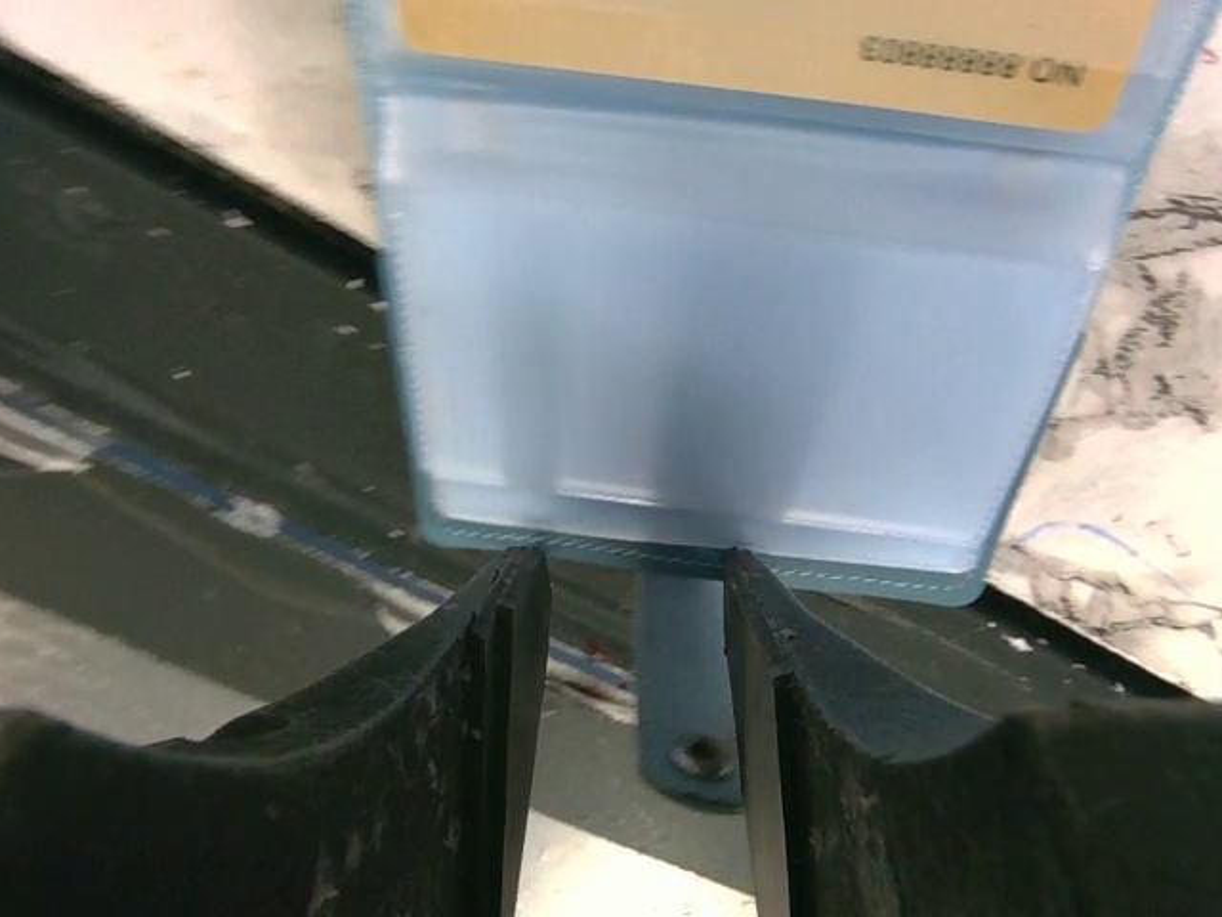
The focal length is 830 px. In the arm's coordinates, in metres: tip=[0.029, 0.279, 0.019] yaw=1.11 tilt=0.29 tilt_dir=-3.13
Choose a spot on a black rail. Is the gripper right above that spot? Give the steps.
Black rail: at (77, 287)
Spot straight below the gripper: (634, 558)
Error right in the image ≈ -0.096 m
Error up in the image ≈ 0.046 m
Image right, in the arm's axes = (cos(yaw), sin(yaw)) = (cos(1.11), sin(1.11)) = (0.445, 0.896)
Image up, in the arm's axes = (-sin(yaw), cos(yaw)) = (-0.896, 0.445)
Move = error right × image right + error up × image up = -0.096 × (0.445, 0.896) + 0.046 × (-0.896, 0.445) = (-0.084, -0.066) m
Goal = tip + move = (0.029, 0.279) + (-0.084, -0.066) = (-0.055, 0.213) m
Length of the move = √((-0.084)² + (-0.066)²) = 0.107 m
Lined up (within 0.02 m)? 0.107 ≥ 0.02, so no
